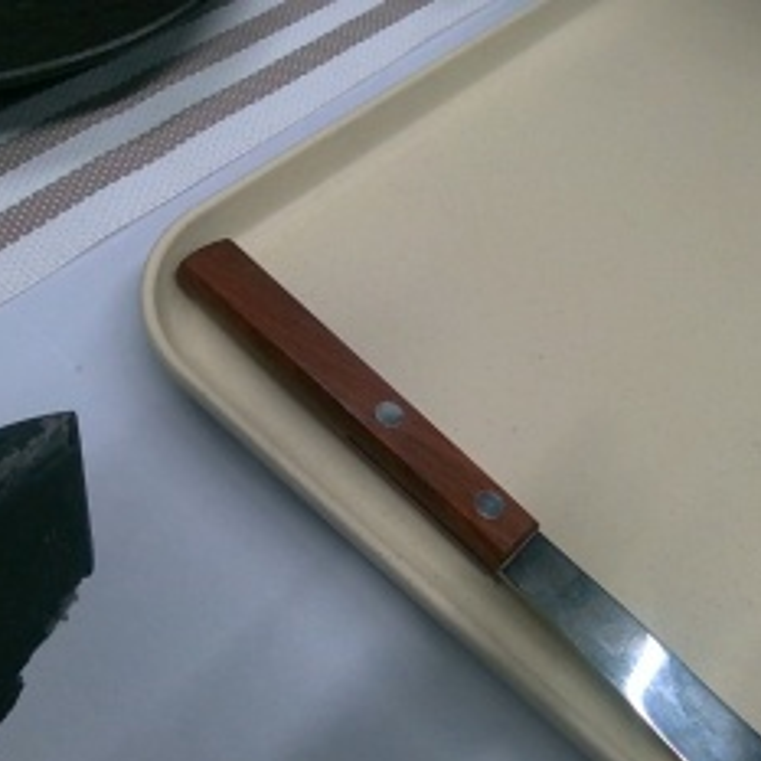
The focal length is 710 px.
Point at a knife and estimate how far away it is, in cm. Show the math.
Location: (259, 315)
Edges: (464, 551), (511, 501)
Span in the image = √((511 - 464)² + (551 - 501)²) = 69 px
Real span ≈ 1.4 cm
Distance from the camera = focal length · real span / span in the image = 710 · 1.4 / 69 = 14.4 cm
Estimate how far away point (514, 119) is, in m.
0.223
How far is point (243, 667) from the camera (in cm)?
13.0
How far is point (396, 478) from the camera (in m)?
0.146
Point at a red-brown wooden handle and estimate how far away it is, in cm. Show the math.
Location: (308, 357)
Edges: (194, 253), (516, 550)
Span in the image = √((516 - 194)² + (550 - 253)²) = 438 px
Real span ≈ 9.8 cm
Distance from the camera = focal length · real span / span in the image = 710 · 9.8 / 438 = 15.9 cm
